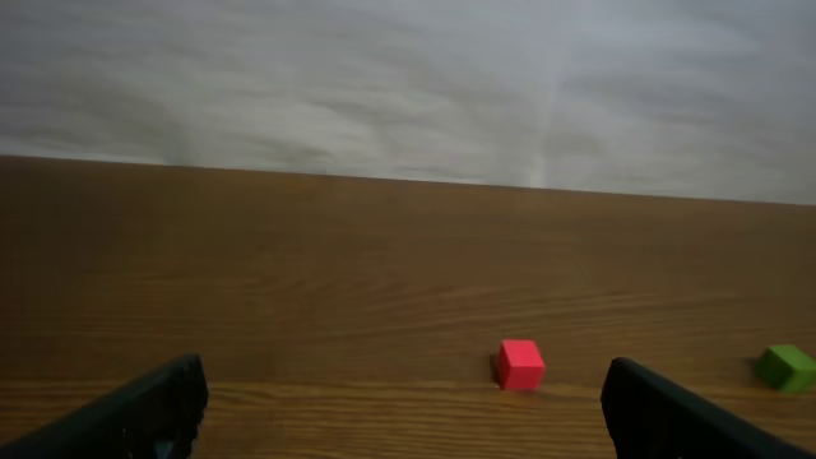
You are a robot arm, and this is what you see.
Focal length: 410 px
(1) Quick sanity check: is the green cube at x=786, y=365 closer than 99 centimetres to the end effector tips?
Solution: yes
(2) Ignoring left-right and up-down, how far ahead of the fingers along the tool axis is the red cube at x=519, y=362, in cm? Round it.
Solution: 16 centimetres.
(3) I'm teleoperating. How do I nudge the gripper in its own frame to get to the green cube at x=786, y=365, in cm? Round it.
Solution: Move the gripper 31 centimetres right, 17 centimetres down and 19 centimetres forward.
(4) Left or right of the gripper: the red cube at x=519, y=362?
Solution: I'd say right.
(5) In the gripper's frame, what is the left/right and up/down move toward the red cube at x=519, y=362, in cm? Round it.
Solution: The alignment correction needed for the red cube at x=519, y=362 in the gripper's own frame is 8 centimetres right and 15 centimetres down.
